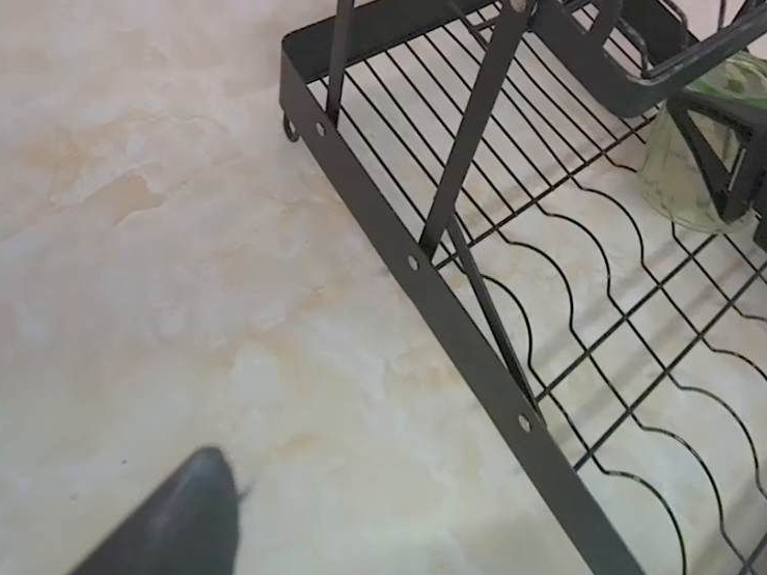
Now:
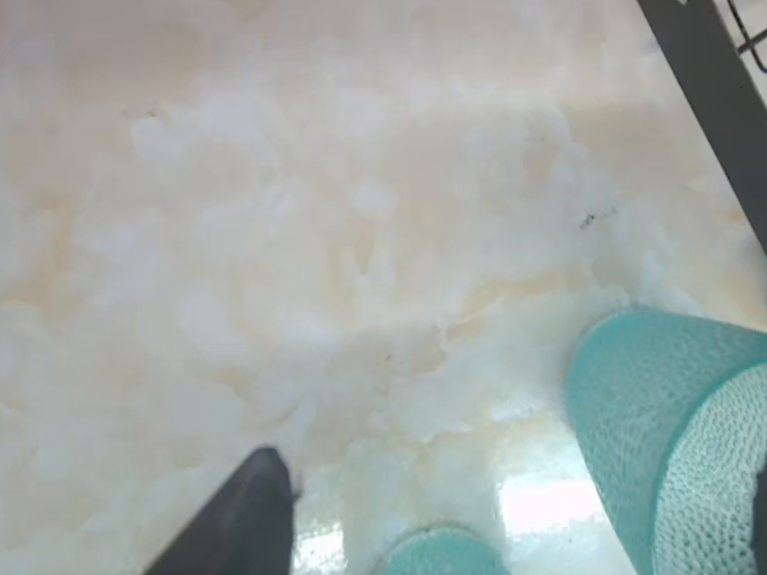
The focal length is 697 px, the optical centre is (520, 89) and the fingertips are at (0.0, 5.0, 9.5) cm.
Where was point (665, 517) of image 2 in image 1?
out of view
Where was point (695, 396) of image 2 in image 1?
out of view
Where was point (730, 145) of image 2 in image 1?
[584, 541]
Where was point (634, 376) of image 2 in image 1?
out of view
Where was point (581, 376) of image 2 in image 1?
out of view
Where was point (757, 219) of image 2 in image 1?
out of view
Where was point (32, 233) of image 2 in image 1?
out of view
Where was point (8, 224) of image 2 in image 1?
out of view
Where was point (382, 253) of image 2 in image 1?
out of view
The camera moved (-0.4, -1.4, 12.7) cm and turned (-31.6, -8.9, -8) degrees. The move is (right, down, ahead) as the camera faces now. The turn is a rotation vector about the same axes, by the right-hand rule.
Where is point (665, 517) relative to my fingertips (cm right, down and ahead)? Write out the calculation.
Same point in image 1: out of view, so can't triangulate
Estimated depth ~ 16.8 cm
Right of the camera ~ 3.5 cm
Down from the camera ~ 9.7 cm
From the fingertips = (right, down, depth) - fingertips = (3.5, 9.7, 16.8) - (0.0, 5.0, 9.5) = (3.5, 4.7, 7.3) cm
If I closed now, would that point be between the fingertips? no
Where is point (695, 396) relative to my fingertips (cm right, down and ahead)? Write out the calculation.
Same point in image 1: out of view, so can't triangulate
Estimated depth ~ 17.9 cm
Right of the camera ~ 4.5 cm
Down from the camera ~ 7.4 cm
From the fingertips = (right, down, depth) - fingertips = (4.5, 7.4, 17.9) - (0.0, 5.0, 9.5) = (4.5, 2.4, 8.4) cm
If I closed now, would that point be between the fingertips? no
